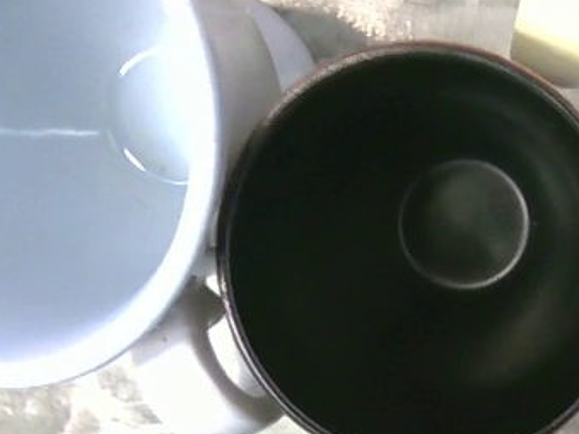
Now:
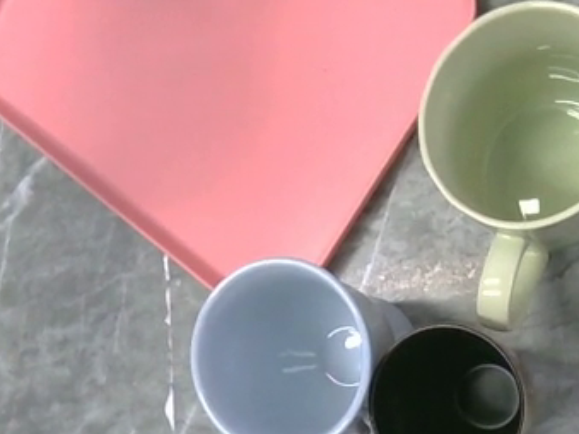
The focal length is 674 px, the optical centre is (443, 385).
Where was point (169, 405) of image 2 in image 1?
out of view
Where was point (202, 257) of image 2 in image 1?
out of view
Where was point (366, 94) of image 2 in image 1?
out of view
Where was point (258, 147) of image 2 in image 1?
out of view
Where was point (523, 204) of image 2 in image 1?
out of view
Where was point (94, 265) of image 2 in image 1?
out of view
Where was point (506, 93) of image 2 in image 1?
out of view
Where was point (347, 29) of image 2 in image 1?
out of view
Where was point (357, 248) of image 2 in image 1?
out of view
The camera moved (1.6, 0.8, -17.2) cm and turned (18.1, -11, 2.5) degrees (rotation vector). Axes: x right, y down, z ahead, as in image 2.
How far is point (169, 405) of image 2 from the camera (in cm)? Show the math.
Match in image 1: out of view, so can't triangulate
Estimated depth ≈ 41.7 cm
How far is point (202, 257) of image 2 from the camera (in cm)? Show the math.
Match in image 1: out of view, so can't triangulate
Estimated depth ≈ 40.3 cm
